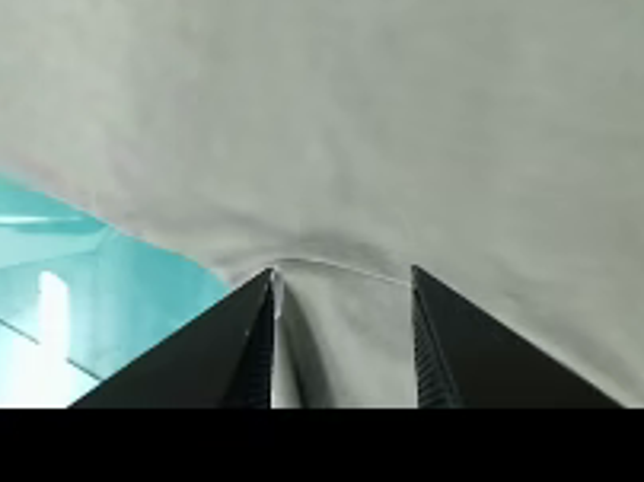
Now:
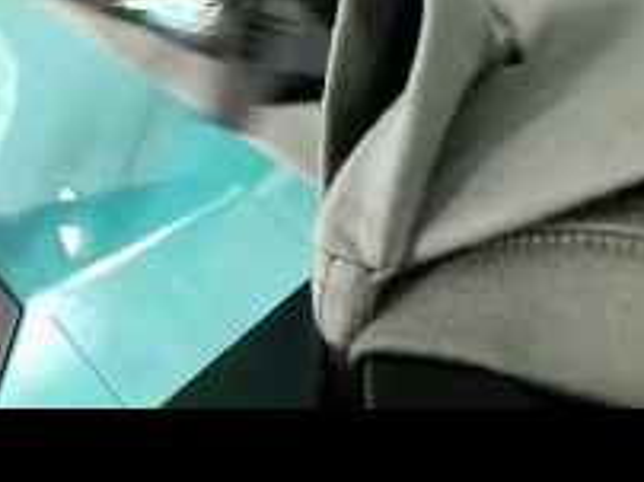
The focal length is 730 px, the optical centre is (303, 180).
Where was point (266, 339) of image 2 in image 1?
on the gripper
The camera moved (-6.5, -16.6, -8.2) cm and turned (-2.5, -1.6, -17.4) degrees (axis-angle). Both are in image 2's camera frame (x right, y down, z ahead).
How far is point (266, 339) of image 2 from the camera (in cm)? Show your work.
Match in image 1: it moves with the camera, so can't triangulate
Depth ~ 12.5 cm
